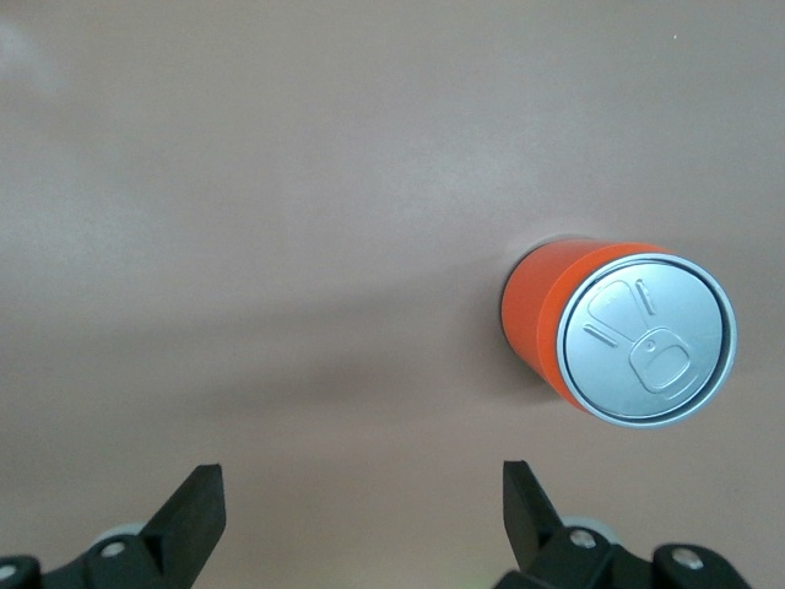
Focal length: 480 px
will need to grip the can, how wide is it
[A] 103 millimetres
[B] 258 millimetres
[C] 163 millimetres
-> [C]
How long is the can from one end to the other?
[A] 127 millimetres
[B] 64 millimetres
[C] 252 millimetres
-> [C]
